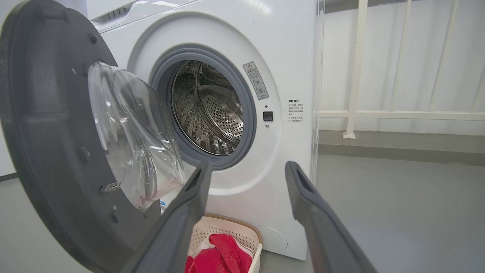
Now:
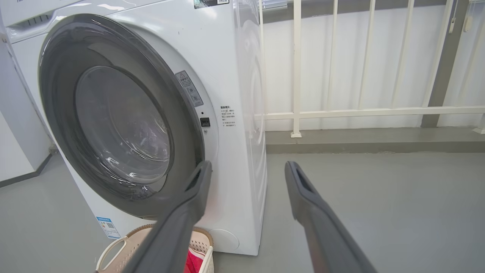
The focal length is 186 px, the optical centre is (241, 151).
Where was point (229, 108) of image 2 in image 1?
[297, 102]
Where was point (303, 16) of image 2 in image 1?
[369, 4]
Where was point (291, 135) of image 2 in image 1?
[344, 135]
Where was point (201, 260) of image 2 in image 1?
[248, 255]
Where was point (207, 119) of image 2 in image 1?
[270, 113]
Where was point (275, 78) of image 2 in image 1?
[330, 73]
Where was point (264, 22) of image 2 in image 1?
[326, 11]
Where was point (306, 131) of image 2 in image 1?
[361, 132]
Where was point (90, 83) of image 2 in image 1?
[160, 74]
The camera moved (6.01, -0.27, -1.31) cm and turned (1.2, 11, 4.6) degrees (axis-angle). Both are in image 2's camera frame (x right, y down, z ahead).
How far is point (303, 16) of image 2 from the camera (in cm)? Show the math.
Match in image 1: (369, 4)
Lens distortion: too large to triangulate
Estimated depth ≈ 112.5 cm
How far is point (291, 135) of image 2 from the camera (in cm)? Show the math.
Match in image 1: (344, 135)
Lens distortion: small
Corrected for the turn = (344, 135) rotated by (-1.2, -11, -4.6) degrees = (300, 134)
Disparity in x = 300 - 291 = 9 px, too small to triangulate
Estimated depth ≈ 133.2 cm
